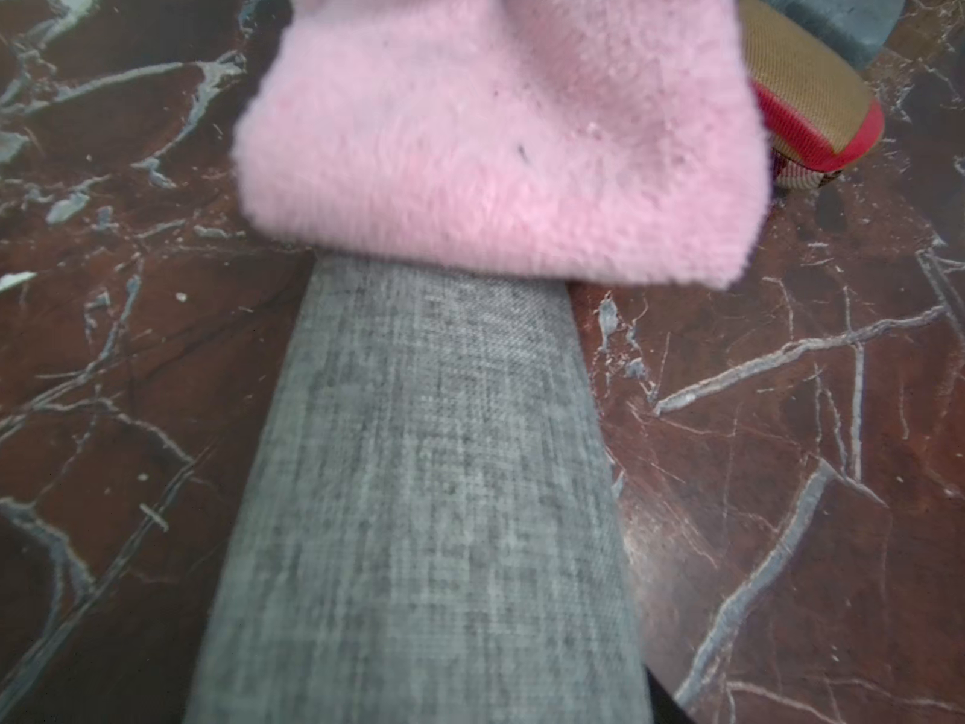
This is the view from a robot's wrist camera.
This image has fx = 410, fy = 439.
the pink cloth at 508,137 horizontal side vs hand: right
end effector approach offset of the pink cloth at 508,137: 32 mm
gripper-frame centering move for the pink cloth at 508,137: 16 mm right and 89 mm up
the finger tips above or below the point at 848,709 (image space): above
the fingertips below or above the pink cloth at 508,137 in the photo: below
